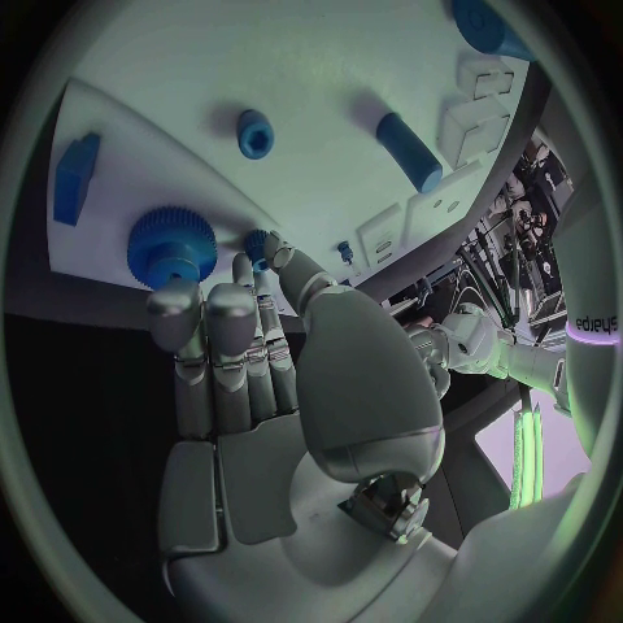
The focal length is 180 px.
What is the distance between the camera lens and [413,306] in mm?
1456

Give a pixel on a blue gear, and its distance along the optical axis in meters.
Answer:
[171,239], 0.079 meters

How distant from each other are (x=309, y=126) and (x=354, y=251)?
0.519ft

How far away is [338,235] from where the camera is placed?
0.168 meters

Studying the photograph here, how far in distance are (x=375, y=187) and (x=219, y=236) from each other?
12.7 cm

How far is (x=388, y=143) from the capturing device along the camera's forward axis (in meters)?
0.070

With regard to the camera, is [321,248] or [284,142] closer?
[284,142]

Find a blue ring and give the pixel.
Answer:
[255,134]

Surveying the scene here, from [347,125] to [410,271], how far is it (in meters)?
0.459

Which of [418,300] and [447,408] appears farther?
[447,408]

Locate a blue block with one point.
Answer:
(77, 175)

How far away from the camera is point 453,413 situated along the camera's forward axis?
2.102m

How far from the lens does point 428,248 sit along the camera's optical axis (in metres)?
0.331

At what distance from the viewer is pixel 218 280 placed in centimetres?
15.3

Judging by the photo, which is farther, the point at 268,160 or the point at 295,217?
the point at 295,217

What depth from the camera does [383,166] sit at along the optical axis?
103 mm

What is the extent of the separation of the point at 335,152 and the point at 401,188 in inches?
3.78

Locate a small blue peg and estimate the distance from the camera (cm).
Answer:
(255, 239), 12.0 cm

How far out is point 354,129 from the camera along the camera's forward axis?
0.072 m

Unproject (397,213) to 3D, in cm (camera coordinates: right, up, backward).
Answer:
(9.6, 8.4, -16.0)

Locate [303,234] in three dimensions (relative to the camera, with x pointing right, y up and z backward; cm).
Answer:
(-0.4, 5.2, -14.0)
